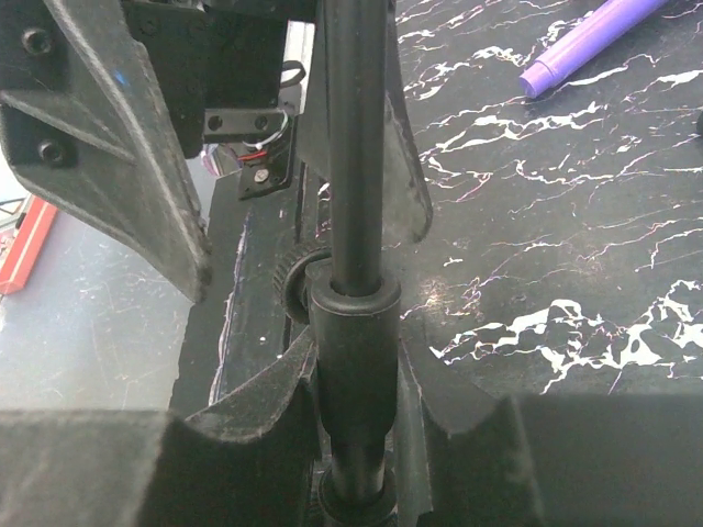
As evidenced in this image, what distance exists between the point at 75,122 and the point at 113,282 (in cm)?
52.5

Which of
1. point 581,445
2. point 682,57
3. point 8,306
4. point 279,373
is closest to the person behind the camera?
point 581,445

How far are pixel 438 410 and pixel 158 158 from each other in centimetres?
8.1

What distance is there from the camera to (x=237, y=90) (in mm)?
194

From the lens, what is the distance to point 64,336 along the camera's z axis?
1.922 feet

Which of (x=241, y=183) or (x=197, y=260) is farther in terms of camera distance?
(x=241, y=183)

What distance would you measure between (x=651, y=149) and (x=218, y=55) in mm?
339

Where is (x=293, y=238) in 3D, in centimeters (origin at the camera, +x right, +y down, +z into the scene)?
(-5.9, -2.6, 50.0)

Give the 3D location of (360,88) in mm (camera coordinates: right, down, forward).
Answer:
(2, -29, 80)

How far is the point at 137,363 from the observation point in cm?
49.6

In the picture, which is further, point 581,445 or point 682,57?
point 682,57

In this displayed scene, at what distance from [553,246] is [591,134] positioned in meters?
0.115

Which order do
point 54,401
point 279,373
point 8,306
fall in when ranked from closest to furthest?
point 279,373 < point 54,401 < point 8,306

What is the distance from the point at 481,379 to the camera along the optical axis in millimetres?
329

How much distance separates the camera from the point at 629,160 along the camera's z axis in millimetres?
367

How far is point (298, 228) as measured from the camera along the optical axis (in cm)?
50.5

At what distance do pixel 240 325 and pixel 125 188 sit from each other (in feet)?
1.159

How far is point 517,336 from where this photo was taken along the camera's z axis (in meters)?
0.334

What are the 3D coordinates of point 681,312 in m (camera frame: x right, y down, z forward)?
(0.210, 0.031, 0.294)

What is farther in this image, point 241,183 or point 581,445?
point 241,183

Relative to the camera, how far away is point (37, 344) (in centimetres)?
60.3

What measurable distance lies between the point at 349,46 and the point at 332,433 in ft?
0.307

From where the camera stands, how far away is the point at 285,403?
0.085 meters
